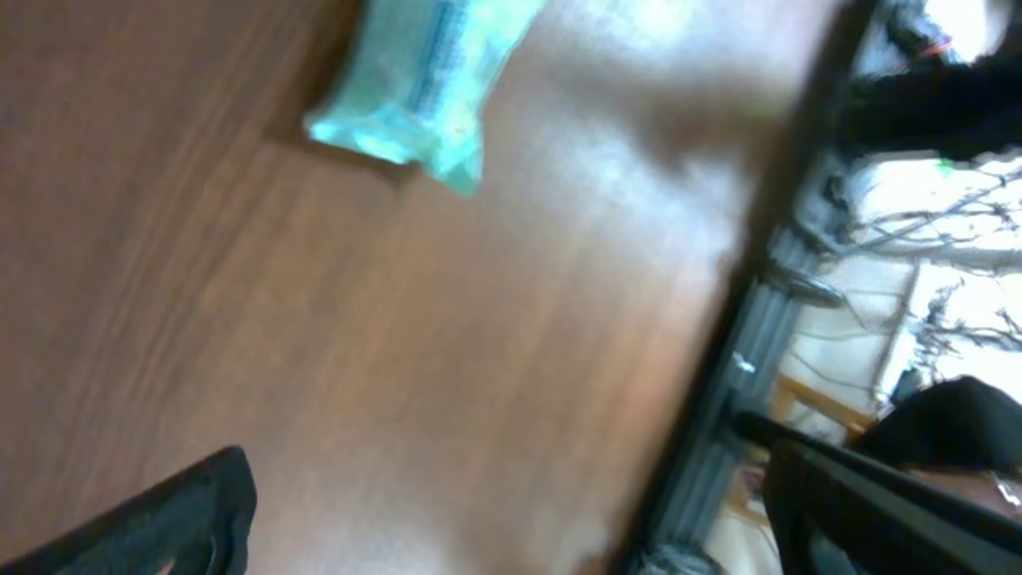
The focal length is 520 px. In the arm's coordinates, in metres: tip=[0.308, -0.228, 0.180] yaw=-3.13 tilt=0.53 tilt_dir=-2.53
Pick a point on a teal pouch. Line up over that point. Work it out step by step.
Teal pouch: pixel (400, 111)
Where the gripper would land: (348, 298)
Error right in the image ≈ 0.019 m
Error up in the image ≈ 0.088 m
Image right, in the arm's axes = (cos(yaw), sin(yaw)) = (cos(-3.13), sin(-3.13)) = (-1.000, -0.012)
Image up, in the arm's axes = (-sin(yaw), cos(yaw)) = (0.012, -1.000)
Move = error right × image right + error up × image up = 0.019 × (-1.000, -0.012) + 0.088 × (0.012, -1.000) = (-0.018, -0.088) m
Target = tip + move = (0.308, -0.228) + (-0.018, -0.088) = (0.290, -0.316) m
Distance to move = √((-0.018)² + (-0.088)²) = 0.090 m
Lined up before moving (within 0.02 m)? 0.090 ≥ 0.02, so no
